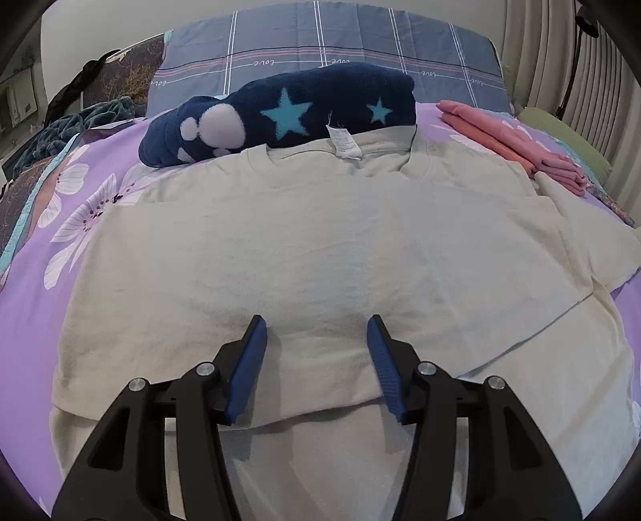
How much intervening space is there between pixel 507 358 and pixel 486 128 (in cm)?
35.3

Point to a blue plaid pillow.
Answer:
(321, 44)

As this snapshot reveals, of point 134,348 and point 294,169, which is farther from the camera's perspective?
point 294,169

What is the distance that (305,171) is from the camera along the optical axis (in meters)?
0.20

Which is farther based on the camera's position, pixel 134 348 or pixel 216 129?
pixel 216 129

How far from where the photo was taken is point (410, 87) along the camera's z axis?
19.6 centimetres

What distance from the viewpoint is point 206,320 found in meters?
0.11

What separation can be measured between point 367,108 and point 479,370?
0.778 ft

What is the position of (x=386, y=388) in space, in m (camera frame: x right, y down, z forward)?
(0.025, 0.047, 0.082)

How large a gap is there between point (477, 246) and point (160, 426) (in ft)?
0.65

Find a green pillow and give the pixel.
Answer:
(569, 140)

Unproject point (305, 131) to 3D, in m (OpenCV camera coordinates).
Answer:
(-0.013, -0.135, 0.232)

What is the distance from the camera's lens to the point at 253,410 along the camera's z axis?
0.284ft

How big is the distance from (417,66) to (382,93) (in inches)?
32.11

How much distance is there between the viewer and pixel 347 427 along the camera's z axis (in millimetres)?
84

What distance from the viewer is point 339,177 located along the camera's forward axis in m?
0.19

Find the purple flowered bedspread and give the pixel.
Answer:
(32, 301)

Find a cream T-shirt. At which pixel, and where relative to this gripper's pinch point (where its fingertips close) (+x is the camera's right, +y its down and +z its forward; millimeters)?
(321, 249), offset (2, -42, 13)

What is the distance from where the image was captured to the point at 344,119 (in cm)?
21.8

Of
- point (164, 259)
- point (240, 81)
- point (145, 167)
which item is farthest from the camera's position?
point (240, 81)

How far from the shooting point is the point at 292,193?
0.18 meters
